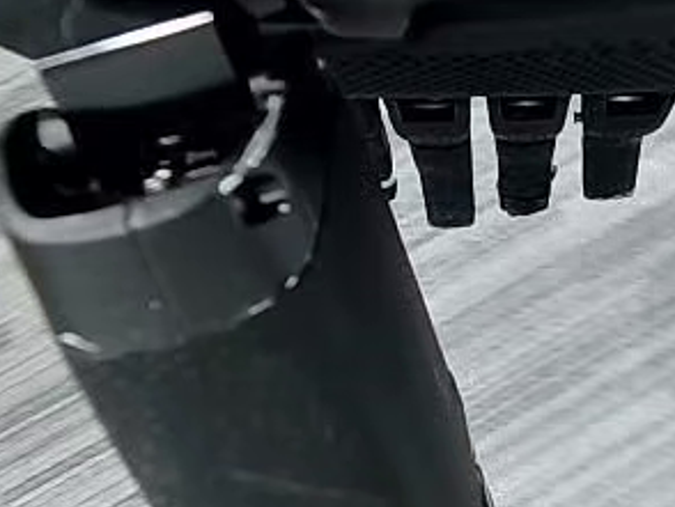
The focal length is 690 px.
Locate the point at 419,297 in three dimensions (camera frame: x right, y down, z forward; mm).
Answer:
(10, 5, 83)

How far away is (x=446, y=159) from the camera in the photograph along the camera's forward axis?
5.44 inches

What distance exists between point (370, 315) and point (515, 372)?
529mm

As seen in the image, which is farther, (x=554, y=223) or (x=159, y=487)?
(x=554, y=223)

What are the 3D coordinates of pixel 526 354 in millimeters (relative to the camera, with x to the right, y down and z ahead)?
(161, 86, 573)

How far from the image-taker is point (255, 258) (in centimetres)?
6.4

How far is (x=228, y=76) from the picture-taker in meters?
0.063

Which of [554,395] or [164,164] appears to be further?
[554,395]

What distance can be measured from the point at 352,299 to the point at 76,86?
31 millimetres

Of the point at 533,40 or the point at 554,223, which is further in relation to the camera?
the point at 554,223

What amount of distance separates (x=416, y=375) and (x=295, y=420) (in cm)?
1.6

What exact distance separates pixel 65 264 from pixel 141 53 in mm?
19

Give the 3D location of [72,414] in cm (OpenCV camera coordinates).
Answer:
(-21.8, 13.6, 63.7)

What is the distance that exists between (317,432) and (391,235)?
0.023 metres

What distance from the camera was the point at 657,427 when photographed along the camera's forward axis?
53.8cm

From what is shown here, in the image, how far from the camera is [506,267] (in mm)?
590

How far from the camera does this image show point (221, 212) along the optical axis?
6.2cm

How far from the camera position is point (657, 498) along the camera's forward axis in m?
0.529

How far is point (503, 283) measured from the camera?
588 mm

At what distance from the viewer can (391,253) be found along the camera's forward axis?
77mm
